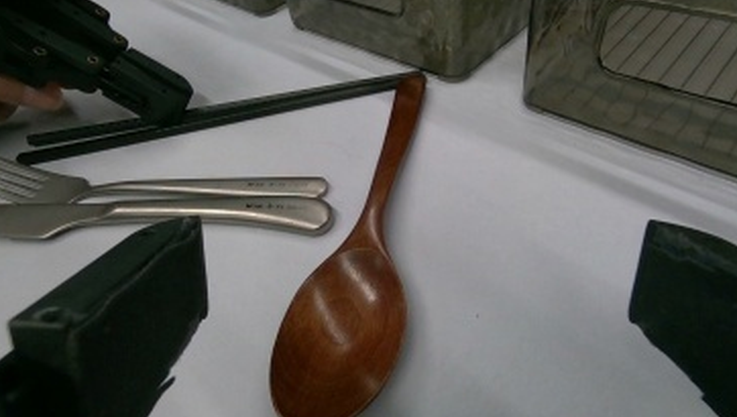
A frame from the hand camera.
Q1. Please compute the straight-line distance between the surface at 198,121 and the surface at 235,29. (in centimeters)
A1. approx. 11.7 cm

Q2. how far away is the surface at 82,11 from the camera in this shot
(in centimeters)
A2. approx. 24.0 cm

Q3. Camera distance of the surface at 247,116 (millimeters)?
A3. approx. 250 mm

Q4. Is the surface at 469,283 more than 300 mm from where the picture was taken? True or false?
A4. false

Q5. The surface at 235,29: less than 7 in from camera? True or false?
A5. false

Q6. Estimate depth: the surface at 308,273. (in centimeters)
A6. approx. 17.4 cm

